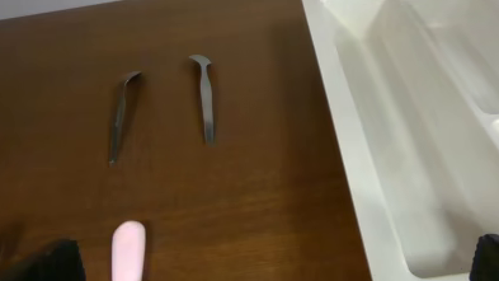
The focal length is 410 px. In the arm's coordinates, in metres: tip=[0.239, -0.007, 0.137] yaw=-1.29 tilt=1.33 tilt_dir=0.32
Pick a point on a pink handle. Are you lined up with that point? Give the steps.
Pink handle: at (128, 237)
Going straight down, the gripper lands: below the image
Error right in the image: about -0.119 m
Error up in the image: about 0.104 m
Image right, in the arm's axes = (cos(yaw), sin(yaw)) = (cos(-1.29), sin(-1.29)) = (0.277, -0.961)
Image up, in the arm's axes = (-sin(yaw), cos(yaw)) = (0.961, 0.277)
Move = error right * image right + error up * image up = -0.119 * (0.277, -0.961) + 0.104 * (0.961, 0.277) = (0.067, 0.143) m
Goal = tip + move = (0.239, -0.007) + (0.067, 0.143) = (0.306, 0.136) m
Length of the move = sqrt(0.067^2 + 0.143^2) = 0.158 m
Lined up (within 0.02 m)? 0.158 >= 0.02, so no
